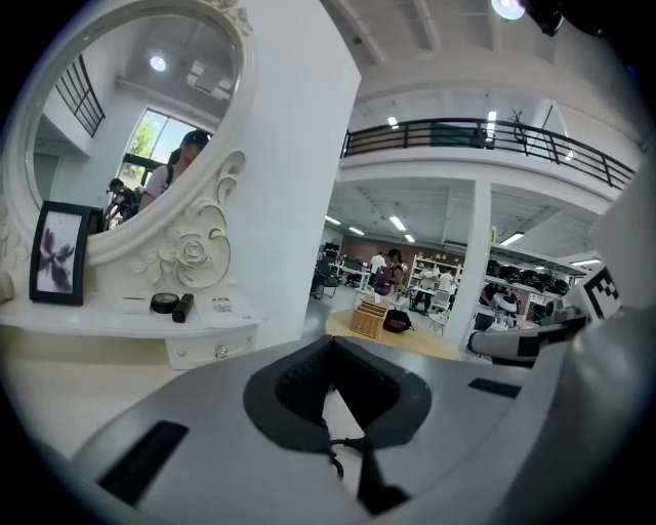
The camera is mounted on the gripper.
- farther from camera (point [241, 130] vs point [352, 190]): Point [352, 190]
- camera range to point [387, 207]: 12.4 feet
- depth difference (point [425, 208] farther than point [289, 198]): 8.6 feet
